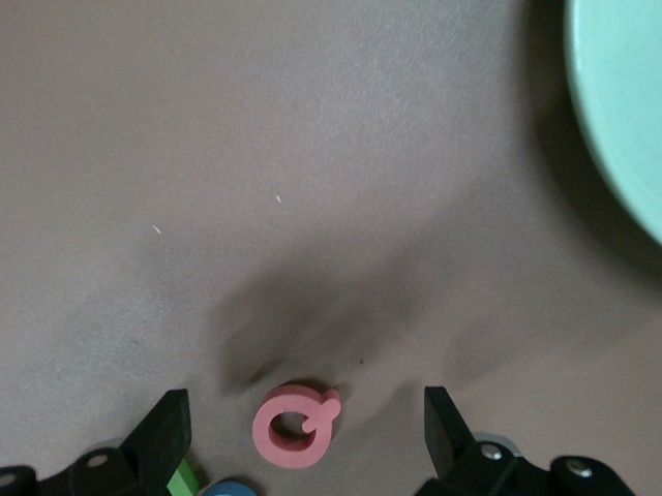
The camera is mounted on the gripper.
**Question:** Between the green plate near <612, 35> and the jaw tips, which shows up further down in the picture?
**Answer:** In the picture, the jaw tips appear further down.

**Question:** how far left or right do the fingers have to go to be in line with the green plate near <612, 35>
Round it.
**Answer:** 0.11 meters right to line up with the green plate near <612, 35>.

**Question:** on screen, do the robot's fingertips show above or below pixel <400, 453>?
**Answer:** In the picture, the robot's fingertips are above pixel <400, 453>.

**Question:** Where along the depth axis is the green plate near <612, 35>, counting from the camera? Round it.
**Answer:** It's about 0.14 meters away.

